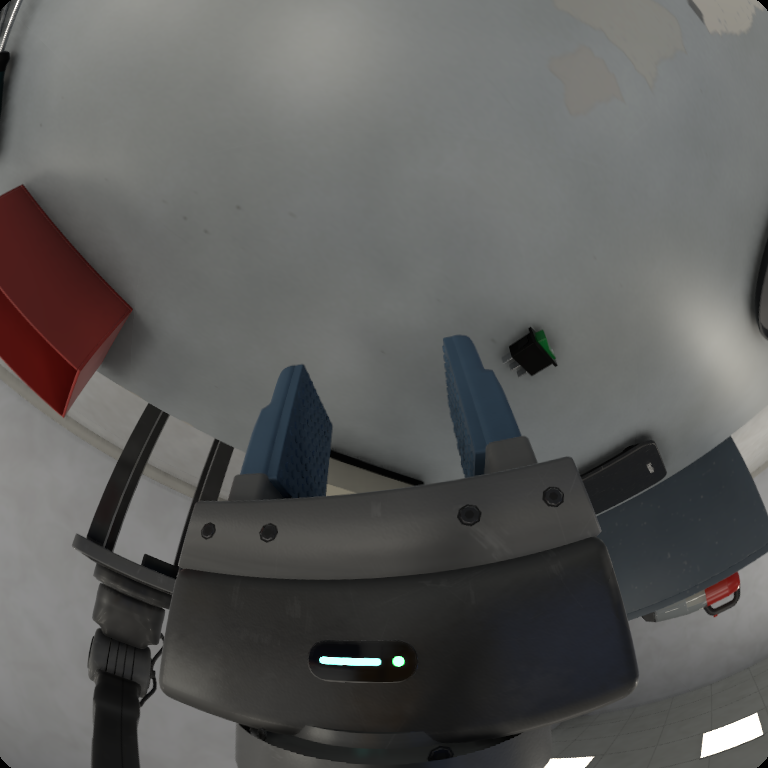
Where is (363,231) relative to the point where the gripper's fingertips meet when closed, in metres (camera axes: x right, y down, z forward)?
(-0.010, -0.082, 0.027)

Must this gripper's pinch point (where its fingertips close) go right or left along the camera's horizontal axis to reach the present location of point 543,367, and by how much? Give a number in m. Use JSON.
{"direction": "right", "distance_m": 0.113}

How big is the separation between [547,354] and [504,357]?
31 millimetres

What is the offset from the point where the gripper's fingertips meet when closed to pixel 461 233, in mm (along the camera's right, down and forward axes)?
(43, -82, 26)

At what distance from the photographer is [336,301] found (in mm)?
190

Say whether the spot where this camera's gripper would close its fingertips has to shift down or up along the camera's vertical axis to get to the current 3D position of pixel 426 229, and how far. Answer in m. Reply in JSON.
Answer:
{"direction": "up", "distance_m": 0.083}

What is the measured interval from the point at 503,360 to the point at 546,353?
0.031 meters

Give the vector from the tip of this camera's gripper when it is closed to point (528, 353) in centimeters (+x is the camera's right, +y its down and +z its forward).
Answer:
(9.7, -2.1, 6.8)

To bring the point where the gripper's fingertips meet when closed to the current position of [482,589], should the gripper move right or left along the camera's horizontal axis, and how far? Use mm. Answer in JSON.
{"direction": "right", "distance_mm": 18}

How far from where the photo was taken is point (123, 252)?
156 mm

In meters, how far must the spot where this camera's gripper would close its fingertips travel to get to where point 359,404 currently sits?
0.127

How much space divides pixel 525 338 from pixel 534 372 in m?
0.029

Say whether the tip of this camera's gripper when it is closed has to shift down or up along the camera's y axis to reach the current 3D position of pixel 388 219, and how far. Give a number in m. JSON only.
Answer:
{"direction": "up", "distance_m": 0.087}

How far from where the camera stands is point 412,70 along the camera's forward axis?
0.318 ft

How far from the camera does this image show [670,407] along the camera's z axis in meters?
0.255

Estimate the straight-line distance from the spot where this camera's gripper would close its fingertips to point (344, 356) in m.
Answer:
0.096

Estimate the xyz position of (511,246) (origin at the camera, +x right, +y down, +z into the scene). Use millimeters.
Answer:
(72, -77, 160)

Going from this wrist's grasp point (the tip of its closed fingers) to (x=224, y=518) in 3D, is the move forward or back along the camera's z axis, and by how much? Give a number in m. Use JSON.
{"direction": "back", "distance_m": 0.064}

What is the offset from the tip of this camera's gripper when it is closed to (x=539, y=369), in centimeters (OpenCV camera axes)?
(11.0, -1.1, 7.8)

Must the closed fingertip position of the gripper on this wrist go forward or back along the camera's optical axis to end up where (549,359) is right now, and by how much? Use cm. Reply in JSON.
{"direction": "forward", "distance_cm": 6.7}
